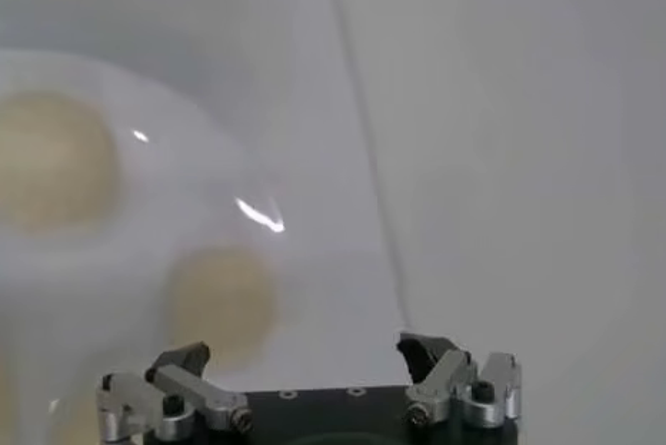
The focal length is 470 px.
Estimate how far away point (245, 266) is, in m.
0.379
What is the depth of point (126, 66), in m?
0.348
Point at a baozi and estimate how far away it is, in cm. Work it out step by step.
Pixel: (222, 296)
Edge pixels: (221, 249), (221, 365)
Apparent size = 365 - 249 = 116 px
Actual size ≈ 8.7 cm
Distance from the camera = focal length * actual size / apparent size = 470 * 8.7 / 116 = 35.2 cm
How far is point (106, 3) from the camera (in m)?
0.347
